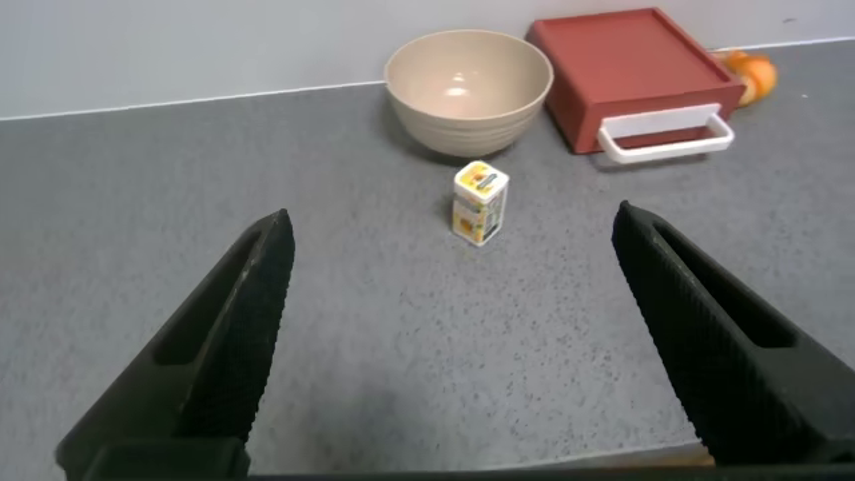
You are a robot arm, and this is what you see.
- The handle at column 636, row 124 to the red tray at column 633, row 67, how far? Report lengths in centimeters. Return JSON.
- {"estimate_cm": 8.6}
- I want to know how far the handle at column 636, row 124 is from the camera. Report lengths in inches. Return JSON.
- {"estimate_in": 20.4}
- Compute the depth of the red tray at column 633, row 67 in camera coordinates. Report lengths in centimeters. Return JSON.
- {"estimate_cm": 54.5}
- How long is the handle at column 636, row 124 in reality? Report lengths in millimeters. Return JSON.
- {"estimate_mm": 157}
